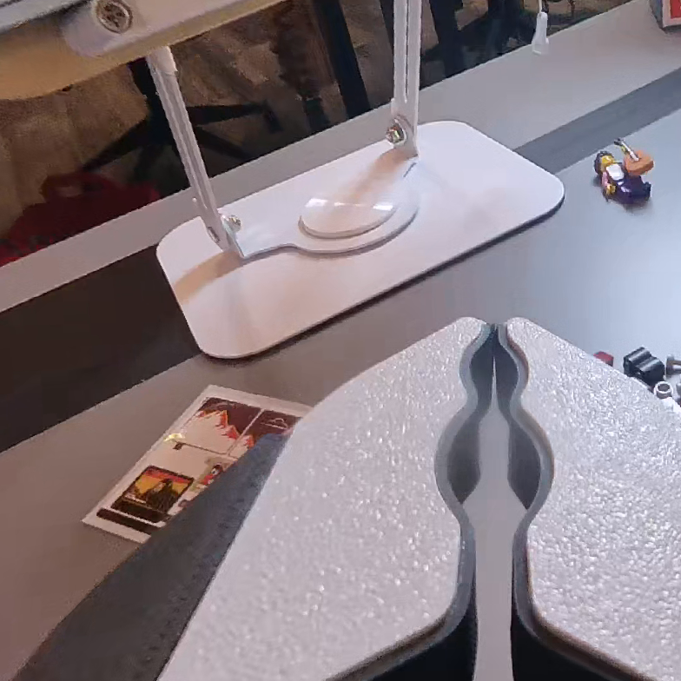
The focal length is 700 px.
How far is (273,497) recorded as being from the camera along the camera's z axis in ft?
0.293

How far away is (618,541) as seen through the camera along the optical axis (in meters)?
0.074

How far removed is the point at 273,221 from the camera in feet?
1.521

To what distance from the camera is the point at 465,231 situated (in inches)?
15.59

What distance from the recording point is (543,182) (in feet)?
1.346
